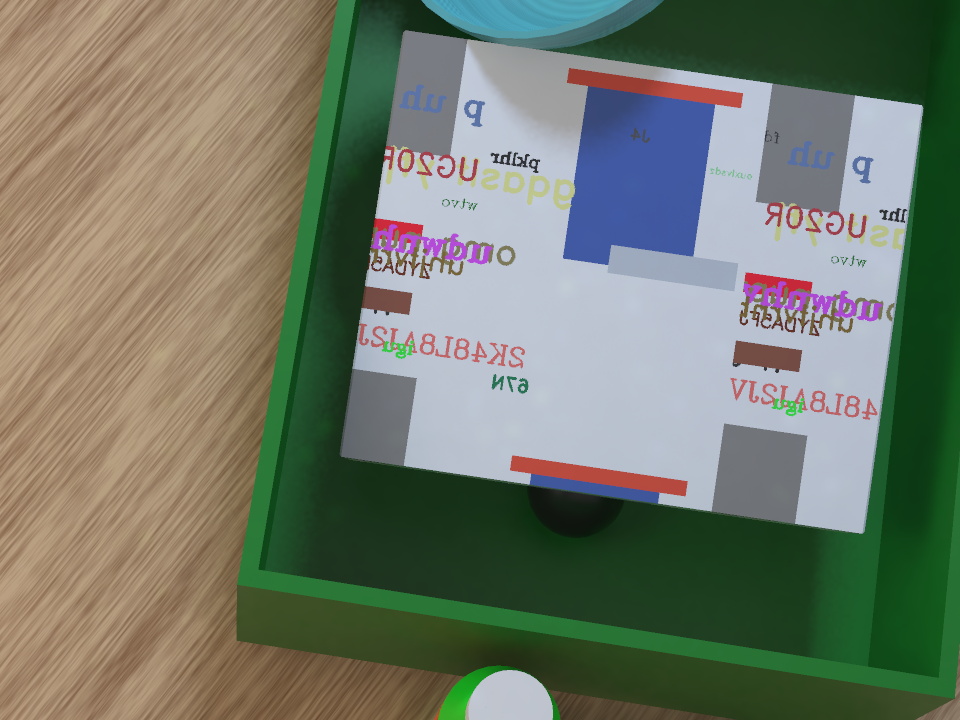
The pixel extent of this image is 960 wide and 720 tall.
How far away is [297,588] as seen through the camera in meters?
0.911

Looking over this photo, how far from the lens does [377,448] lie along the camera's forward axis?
95.7 centimetres

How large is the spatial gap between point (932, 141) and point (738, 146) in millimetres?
153

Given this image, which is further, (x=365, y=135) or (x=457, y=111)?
(x=365, y=135)

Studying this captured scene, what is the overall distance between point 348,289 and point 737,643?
0.707ft

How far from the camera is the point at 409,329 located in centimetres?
95.9

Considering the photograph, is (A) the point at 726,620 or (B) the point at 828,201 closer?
(B) the point at 828,201

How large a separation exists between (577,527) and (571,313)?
0.102 m

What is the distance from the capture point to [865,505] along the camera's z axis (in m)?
0.954

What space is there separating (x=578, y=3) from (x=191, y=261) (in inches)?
7.75

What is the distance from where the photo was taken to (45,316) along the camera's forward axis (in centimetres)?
105.3

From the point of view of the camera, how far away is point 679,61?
1106 millimetres

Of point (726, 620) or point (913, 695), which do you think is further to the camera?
point (726, 620)

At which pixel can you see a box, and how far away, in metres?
[632,282], 0.960 metres

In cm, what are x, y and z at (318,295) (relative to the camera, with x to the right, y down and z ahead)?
(-6.7, -2.7, 106.3)

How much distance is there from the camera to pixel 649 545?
3.435 ft

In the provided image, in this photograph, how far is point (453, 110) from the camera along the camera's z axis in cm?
96.4

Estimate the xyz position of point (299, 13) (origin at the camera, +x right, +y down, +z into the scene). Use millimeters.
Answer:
(-77, -148, 1099)
